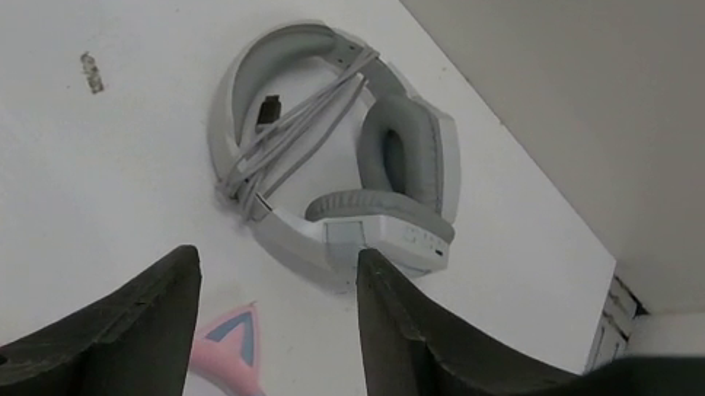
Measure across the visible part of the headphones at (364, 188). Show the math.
Real size ≈ 21.5 cm
Edge pixels: (229, 71), (446, 259)
Size in the image = √((446 - 229)² + (259 - 71)²) = 287 px
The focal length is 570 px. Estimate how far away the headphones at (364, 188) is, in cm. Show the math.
Distance = focal length × real size / size in the image = 570 × 21.5 / 287 = 42.7 cm
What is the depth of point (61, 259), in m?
0.367
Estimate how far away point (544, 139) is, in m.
0.620
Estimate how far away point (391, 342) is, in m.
0.093
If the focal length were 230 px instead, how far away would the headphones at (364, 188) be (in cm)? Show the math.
Distance = focal length × real size / size in the image = 230 × 21.5 / 287 = 17.2 cm
